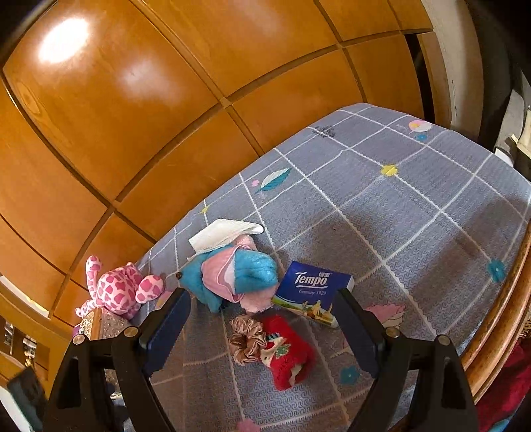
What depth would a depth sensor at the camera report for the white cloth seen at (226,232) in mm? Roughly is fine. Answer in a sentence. I'd estimate 326 mm.
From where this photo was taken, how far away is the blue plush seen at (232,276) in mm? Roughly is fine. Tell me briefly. 212 mm from the camera.
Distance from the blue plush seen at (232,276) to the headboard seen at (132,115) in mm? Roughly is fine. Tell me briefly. Roughly 416 mm.
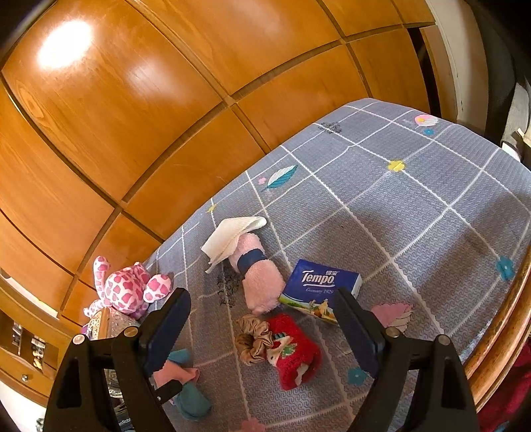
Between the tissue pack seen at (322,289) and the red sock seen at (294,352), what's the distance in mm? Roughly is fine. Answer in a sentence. The distance is about 67 mm.
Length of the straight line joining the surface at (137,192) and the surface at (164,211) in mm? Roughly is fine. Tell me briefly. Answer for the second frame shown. 92 mm
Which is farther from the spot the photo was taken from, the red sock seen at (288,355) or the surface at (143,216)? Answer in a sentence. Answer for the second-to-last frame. I'd go with the surface at (143,216).
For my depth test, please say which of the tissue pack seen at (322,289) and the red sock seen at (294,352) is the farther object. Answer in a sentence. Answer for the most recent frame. The tissue pack is further away.
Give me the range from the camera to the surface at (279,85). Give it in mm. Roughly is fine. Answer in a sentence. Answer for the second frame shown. It's roughly 398 mm from the lens.
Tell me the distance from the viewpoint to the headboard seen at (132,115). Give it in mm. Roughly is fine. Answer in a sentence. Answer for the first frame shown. That's 334 mm.
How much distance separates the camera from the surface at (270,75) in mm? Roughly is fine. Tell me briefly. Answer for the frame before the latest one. 381 mm or so.
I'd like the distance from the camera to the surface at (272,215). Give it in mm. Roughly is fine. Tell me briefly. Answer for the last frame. Approximately 336 mm.
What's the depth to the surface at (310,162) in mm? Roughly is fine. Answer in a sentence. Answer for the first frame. The camera is 362 mm from the surface at (310,162).
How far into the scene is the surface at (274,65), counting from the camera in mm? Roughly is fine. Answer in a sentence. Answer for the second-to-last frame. I'd say 366 mm.
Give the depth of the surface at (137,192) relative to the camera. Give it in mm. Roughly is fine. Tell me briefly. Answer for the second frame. Depth: 447 mm.
